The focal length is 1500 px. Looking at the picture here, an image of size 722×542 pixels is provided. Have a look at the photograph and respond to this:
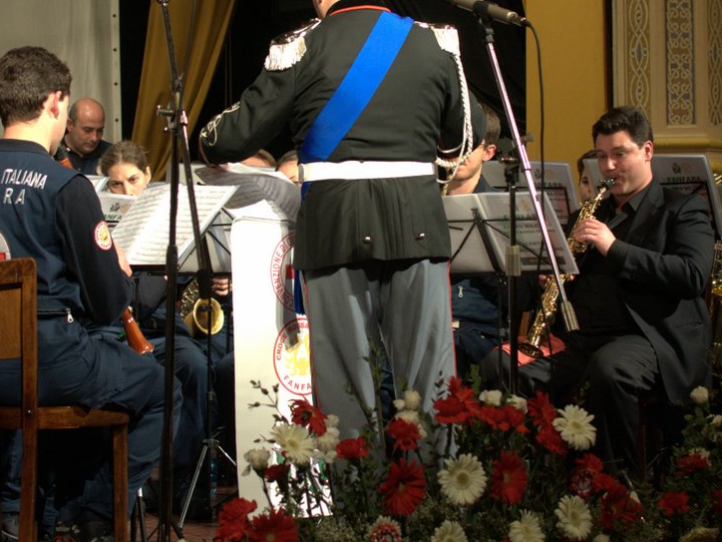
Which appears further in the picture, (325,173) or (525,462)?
(325,173)

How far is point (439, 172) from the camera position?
578 cm

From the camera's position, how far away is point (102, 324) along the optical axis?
14.4 ft

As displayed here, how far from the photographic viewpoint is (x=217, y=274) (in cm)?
544

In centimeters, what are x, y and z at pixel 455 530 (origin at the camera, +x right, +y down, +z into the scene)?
(20, 56, 331)

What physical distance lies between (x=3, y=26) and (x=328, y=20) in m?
4.59

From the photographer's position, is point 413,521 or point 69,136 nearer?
point 413,521

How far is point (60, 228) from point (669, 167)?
262 cm

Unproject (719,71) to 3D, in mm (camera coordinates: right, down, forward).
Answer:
(1821, -1013, 7625)

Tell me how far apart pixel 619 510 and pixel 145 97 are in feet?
18.7

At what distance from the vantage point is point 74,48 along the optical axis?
8792mm

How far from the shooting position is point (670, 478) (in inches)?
148

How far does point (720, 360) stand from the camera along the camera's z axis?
18.8 feet

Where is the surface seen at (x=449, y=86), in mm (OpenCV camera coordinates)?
(267, -557, 4523)

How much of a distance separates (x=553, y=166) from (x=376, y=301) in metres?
1.75

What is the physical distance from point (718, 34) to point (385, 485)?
4896mm

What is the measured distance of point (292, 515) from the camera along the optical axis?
3417mm

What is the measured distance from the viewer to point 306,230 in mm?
4390

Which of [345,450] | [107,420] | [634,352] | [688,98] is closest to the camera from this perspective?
[345,450]

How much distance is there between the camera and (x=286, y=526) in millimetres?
3284

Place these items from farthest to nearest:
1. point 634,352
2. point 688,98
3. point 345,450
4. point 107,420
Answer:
point 688,98 > point 634,352 > point 107,420 > point 345,450

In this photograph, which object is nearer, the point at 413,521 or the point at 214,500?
the point at 413,521

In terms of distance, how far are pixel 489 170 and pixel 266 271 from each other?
1.68 meters
